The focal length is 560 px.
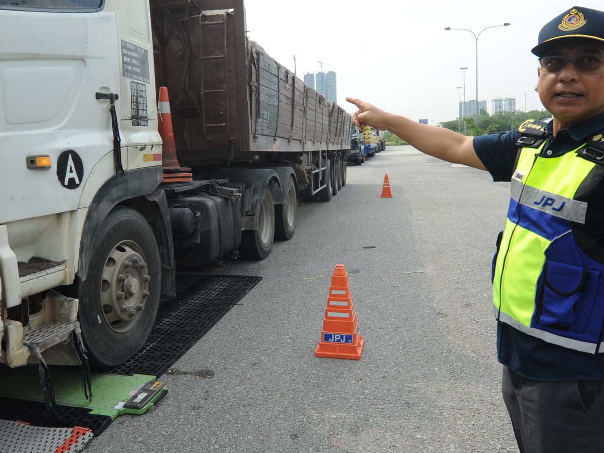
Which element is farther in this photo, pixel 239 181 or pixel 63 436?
pixel 239 181

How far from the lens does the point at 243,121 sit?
5.59 m

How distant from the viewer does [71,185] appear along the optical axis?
288 cm

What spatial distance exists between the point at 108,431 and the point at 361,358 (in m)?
1.72

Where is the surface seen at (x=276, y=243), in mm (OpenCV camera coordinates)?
(-369, 241, 7997)

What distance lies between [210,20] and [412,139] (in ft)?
12.2

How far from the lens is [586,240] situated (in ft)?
5.10

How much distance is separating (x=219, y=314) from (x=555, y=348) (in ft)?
11.4

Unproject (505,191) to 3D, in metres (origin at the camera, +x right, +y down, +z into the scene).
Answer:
(5.01, -0.90, 14.12)

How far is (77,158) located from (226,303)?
8.12 feet

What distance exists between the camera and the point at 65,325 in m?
2.85

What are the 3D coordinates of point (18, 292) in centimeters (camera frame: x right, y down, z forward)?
(-128, 29, 247)

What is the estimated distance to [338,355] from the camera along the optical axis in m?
3.85

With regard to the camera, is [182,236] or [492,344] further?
[182,236]

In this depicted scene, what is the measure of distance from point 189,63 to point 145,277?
263 cm

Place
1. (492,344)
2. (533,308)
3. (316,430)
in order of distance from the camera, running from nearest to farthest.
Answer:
(533,308)
(316,430)
(492,344)

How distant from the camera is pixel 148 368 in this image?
11.9ft

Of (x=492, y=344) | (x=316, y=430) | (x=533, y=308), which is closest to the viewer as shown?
(x=533, y=308)

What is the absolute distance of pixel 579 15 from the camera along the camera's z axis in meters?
1.61

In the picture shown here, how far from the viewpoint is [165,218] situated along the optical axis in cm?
398

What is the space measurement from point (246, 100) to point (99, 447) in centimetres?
366

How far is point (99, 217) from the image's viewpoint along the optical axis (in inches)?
124

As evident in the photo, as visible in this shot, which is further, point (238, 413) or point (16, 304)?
point (238, 413)
